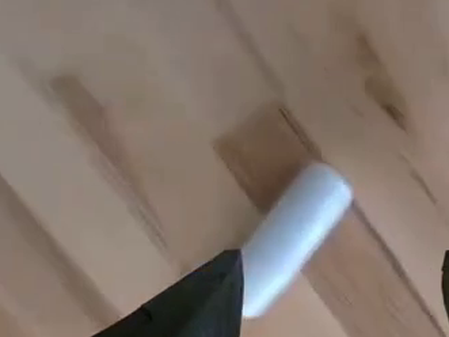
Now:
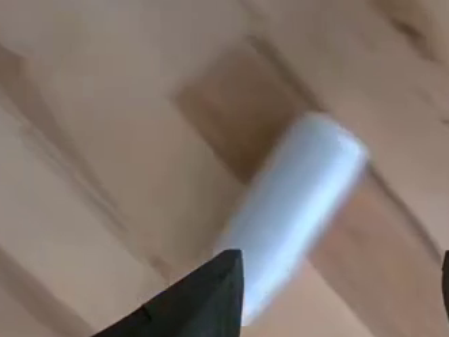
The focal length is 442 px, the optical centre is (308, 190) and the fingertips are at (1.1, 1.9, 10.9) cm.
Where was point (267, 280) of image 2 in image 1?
[271, 288]
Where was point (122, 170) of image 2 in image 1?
[169, 196]
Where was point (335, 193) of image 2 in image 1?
[329, 223]
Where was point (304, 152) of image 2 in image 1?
[308, 191]
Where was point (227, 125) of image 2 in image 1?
[252, 168]
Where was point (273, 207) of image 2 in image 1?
[283, 230]
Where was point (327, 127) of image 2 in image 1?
[327, 173]
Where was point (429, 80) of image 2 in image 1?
[402, 144]
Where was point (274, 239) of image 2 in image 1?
[280, 255]
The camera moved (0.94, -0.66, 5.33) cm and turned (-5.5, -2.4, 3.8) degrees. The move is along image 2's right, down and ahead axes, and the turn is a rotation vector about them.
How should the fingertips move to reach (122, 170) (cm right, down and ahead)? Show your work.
Same point in image 1: (169, 196)
Lens distortion: small
Corrected for the turn = (169, 196) rotated by (5.5, 2.4, -3.8) degrees = (188, 162)
Parallax in x = 188 − 122 = 66 px
Pixels from centre = 188 − 308 = -120 px
Depth = (focal length × move right − pixels from centre × move ahead) / parallax = (442 × 0.94 − (-120) × 5.33) / 66 = (415.48 − (-639.6)) / 66 = 1055.08 / 66 = 16.0 cm
Right of the camera = (x − centre x) × depth / focal length = (122 − 308) × 16.0 / 442 = -6.7 cm
Down from the camera = (y − centre y) × depth / focal length = (170 − 190) × 16.0 / 442 = -0.7 cm
Offset = (right, down, depth) − fingertips = (-6.7, -0.7, 16.0) − (1.1, 1.9, 10.9) = (-7.8, -2.6, 5.1) cm
Would closing now pinch that exact spot? no
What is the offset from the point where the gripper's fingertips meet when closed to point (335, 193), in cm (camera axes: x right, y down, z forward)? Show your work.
Same point in image 1: (329, 223)
Lens distortion: small
Corrected for the turn = (329, 223) rotated by (5.5, 2.4, -3.8) degrees = (348, 178)
Parallax in y = 178 − 193 = -15 px
Pixels from centre = 178 − 190 = -12 px
Depth = (focal length × move down − pixels from centre × move ahead) / parallax = (442 × (-0.66) − (-12) × 5.33) / (-15) = (-291.72 − (-63.96)) / (-15) = -227.76 / (-15) = 15.2 cm
Right of the camera = (x − centre x) × depth / focal length = (335 − 308) × 15.2 / 442 = 0.9 cm
Down from the camera = (y − centre y) × depth / focal length = (193 − 190) × 15.2 / 442 = 0.1 cm
Offset = (right, down, depth) − fingertips = (0.9, 0.1, 15.2) − (1.1, 1.9, 10.9) = (-0.2, -1.8, 4.3) cm
Would closing now pinch that exact spot? no
